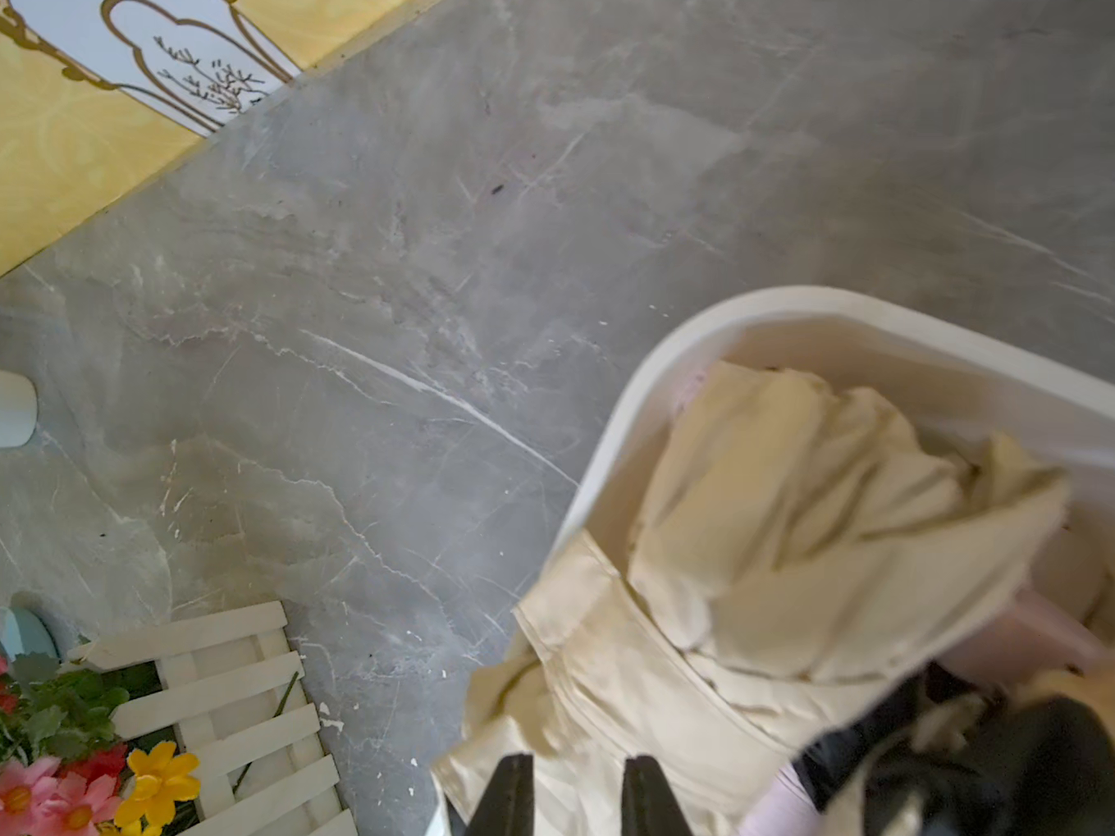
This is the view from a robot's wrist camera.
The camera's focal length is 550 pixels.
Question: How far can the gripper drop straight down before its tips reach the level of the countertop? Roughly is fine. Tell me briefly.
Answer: The tool tip's height over the countertop is 20cm.

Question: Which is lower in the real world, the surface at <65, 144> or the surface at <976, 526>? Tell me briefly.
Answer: Of the surface at <65, 144> and the surface at <976, 526>, the surface at <65, 144> is lower.

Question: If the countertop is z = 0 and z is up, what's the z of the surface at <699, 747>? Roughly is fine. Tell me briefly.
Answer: Measured up from the countertop, the surface at <699, 747> is at 15cm.

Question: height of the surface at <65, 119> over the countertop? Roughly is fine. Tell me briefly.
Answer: The surface at <65, 119> is 6cm above the countertop.

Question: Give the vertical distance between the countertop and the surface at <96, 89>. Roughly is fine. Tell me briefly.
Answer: The surface at <96, 89> is 6cm above the countertop.

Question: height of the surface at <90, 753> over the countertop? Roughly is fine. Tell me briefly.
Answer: Relative to the countertop, the height of the surface at <90, 753> is 14cm.

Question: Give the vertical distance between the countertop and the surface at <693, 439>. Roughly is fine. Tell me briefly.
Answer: Measured up from the countertop, the surface at <693, 439> is at 14cm.

